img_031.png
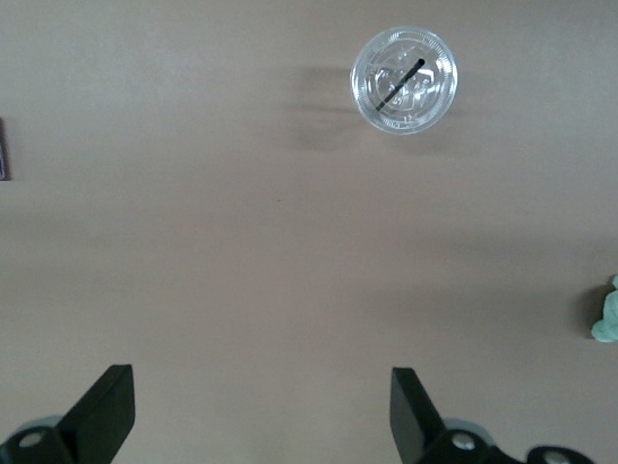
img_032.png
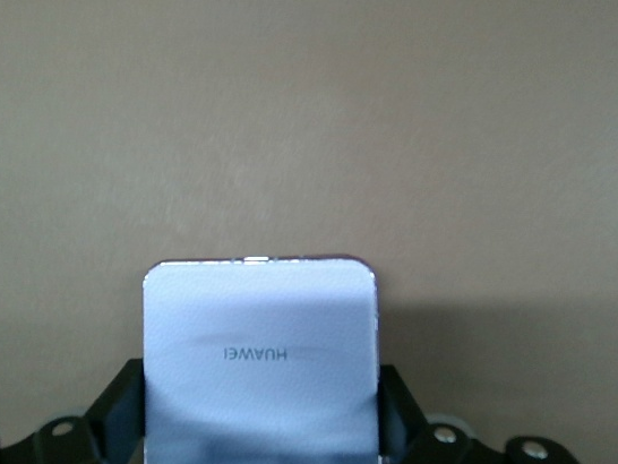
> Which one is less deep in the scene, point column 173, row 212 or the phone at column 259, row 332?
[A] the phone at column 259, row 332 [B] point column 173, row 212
[A] the phone at column 259, row 332
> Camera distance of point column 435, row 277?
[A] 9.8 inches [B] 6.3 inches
[B] 6.3 inches
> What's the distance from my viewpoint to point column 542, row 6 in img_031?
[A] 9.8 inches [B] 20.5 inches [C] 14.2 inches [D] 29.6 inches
[B] 20.5 inches
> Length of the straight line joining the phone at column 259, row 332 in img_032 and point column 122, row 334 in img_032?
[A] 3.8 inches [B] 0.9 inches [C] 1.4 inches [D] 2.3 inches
[D] 2.3 inches
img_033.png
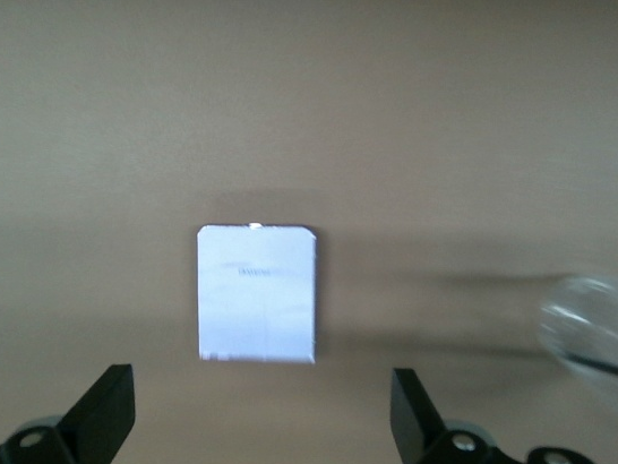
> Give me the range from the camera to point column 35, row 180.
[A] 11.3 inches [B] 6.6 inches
[A] 11.3 inches
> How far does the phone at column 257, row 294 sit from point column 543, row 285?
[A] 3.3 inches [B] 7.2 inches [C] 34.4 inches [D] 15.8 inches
[B] 7.2 inches
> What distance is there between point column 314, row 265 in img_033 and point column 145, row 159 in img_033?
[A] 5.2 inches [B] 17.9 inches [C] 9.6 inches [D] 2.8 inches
[A] 5.2 inches
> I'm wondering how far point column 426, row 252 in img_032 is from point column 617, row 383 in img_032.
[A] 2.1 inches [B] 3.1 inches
[B] 3.1 inches
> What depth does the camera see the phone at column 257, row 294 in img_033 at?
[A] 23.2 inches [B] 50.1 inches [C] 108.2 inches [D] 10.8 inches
[D] 10.8 inches
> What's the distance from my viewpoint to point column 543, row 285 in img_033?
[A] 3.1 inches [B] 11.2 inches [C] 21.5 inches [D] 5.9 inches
[B] 11.2 inches
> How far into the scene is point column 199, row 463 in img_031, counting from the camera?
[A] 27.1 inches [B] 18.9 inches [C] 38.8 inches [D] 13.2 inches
[A] 27.1 inches
